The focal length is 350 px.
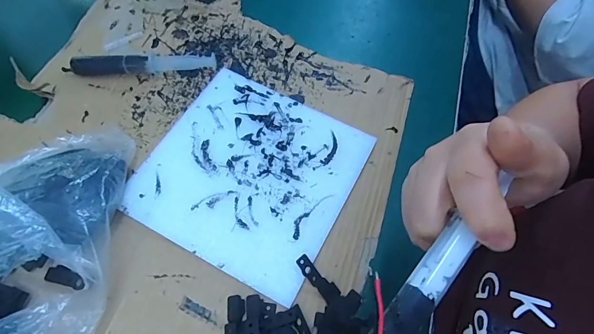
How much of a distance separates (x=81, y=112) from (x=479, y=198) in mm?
409

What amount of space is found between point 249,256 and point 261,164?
9.5cm

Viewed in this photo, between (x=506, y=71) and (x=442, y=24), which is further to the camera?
(x=506, y=71)

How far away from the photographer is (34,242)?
25.9 cm

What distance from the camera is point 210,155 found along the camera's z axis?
37.0 centimetres

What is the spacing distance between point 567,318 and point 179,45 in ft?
1.495

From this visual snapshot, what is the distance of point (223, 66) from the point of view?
439mm

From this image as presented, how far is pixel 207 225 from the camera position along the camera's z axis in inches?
13.31

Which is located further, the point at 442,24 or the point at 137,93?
the point at 442,24

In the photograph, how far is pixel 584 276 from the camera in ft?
0.627

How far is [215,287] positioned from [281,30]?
325 millimetres

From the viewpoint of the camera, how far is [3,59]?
5.028 ft

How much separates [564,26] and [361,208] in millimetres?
382

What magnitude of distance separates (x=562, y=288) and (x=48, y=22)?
6.731ft

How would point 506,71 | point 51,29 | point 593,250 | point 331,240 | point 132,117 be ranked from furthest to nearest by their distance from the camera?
point 51,29 > point 506,71 > point 132,117 > point 331,240 > point 593,250

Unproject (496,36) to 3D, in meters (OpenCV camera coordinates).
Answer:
(0.358, -0.234, 0.634)

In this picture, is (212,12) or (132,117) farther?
(212,12)

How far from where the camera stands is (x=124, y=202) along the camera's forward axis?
0.346m

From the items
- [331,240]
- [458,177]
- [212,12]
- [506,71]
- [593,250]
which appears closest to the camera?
[458,177]

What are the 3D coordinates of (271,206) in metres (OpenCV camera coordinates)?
(-0.025, 0.040, 0.350)

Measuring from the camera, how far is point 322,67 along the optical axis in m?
0.439

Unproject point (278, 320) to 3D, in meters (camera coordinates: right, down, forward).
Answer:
(-0.016, 0.134, 0.308)

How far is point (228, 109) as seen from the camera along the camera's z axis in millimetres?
395
